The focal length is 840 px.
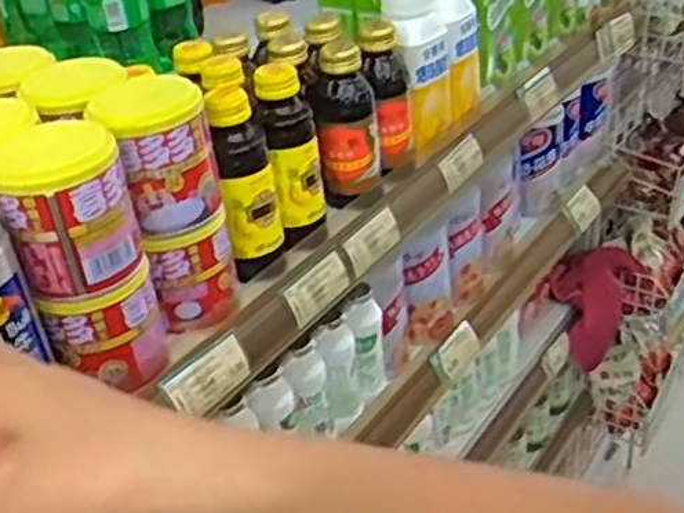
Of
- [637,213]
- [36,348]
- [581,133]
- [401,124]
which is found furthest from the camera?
[637,213]

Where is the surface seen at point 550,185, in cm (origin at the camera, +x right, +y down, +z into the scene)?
(23.7, -8.0, 94.7)

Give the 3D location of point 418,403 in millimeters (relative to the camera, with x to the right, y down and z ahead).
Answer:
(71, 136, 771)

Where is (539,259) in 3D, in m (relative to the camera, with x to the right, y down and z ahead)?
(0.242, 0.004, 1.021)

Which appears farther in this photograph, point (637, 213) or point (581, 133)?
point (637, 213)

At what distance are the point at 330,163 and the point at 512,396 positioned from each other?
552 millimetres

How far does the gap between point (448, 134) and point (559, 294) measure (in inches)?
19.92

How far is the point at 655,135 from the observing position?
1.210 meters

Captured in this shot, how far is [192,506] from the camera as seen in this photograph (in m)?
0.286

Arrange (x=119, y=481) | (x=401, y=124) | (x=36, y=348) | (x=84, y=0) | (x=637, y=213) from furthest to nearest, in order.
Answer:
(x=637, y=213)
(x=84, y=0)
(x=401, y=124)
(x=36, y=348)
(x=119, y=481)

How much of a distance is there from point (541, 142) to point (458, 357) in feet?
0.890

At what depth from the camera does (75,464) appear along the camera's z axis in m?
0.285

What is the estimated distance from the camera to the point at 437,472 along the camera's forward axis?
31.4 centimetres

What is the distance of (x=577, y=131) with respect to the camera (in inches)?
39.73

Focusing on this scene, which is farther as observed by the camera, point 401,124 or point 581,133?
point 581,133

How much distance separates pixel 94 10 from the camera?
82.5cm

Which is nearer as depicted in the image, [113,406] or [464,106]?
[113,406]

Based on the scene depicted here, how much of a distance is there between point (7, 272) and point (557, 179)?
27.36 inches

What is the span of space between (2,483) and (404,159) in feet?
1.398

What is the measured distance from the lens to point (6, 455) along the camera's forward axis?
0.284 m

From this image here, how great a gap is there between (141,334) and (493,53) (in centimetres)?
42.3

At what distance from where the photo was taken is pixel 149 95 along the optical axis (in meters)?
0.463

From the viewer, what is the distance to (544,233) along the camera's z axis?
0.985m
